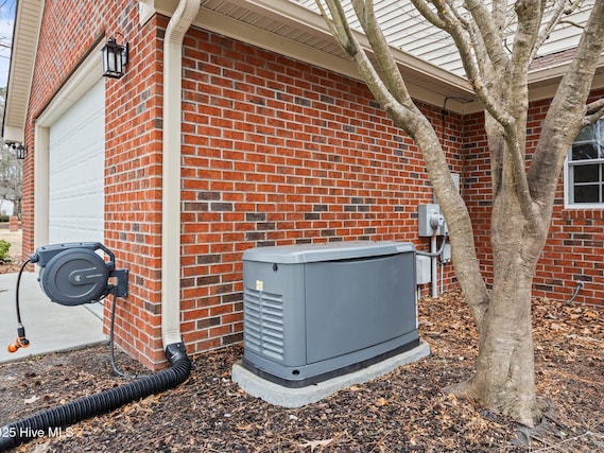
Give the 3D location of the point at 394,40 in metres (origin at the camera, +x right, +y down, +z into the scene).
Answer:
(1.41, -2.84, 6.24)

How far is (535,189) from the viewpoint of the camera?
2.28 meters

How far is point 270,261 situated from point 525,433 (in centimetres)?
170

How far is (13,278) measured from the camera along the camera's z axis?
23.1 ft

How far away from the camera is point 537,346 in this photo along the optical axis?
139 inches

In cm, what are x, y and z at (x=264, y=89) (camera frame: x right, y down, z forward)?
(-33, -123, 370)

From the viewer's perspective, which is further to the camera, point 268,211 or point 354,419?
point 268,211

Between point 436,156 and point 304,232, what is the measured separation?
1.83m

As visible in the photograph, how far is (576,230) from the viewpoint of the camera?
5.01 metres

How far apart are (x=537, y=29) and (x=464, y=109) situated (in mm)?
4026

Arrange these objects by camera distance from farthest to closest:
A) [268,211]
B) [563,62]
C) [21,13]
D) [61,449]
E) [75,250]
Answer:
[21,13] > [563,62] > [268,211] > [75,250] > [61,449]

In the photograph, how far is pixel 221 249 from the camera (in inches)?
133

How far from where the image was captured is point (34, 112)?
684cm

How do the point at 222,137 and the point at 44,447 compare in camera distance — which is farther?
the point at 222,137

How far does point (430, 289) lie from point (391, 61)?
3853 millimetres

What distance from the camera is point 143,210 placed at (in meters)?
3.21

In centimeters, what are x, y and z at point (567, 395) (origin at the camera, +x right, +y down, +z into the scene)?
(169, 107, 256)

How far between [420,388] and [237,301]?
161cm

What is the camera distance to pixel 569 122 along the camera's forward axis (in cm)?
220

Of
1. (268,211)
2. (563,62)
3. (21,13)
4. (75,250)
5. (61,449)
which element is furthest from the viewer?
(21,13)

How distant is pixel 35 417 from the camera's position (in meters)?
2.23

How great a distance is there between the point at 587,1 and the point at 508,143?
4.88 meters
